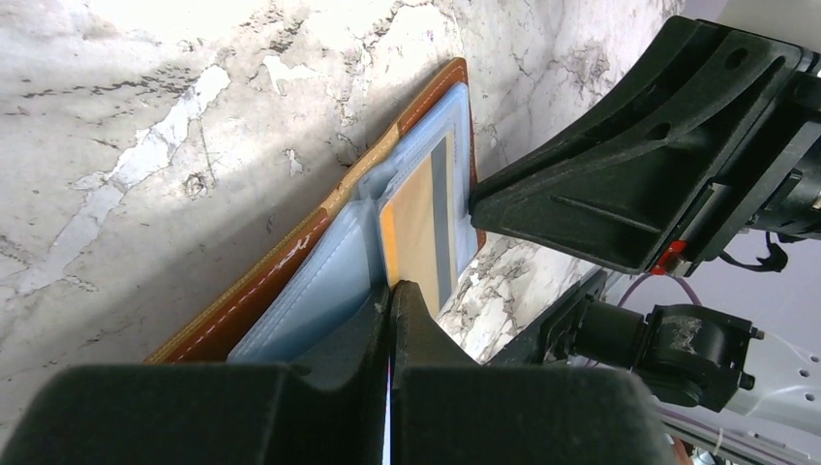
Q: In the camera's image, would moving the wallet at x=203, y=343 straight to the left head it toward the dark grey strip at x=440, y=150?
A: no
Q: Tap the wallet at x=203, y=343 on its side farthest from the dark grey strip at x=440, y=150. Does it scoot left or right as the camera sees it?
A: right
